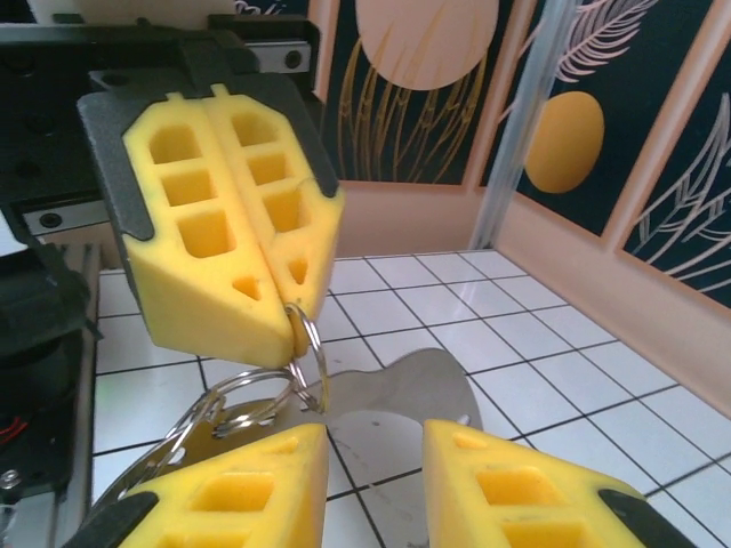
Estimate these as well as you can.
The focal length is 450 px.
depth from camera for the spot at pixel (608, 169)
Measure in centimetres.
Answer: about 74 cm
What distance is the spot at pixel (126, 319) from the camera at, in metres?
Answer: about 0.53 m
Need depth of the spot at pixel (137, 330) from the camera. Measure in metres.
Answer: about 0.52 m
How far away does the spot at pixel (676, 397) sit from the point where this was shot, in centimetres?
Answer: about 59 cm
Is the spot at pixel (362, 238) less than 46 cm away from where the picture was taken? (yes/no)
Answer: no
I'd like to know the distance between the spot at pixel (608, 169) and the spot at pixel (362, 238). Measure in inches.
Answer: about 17 in
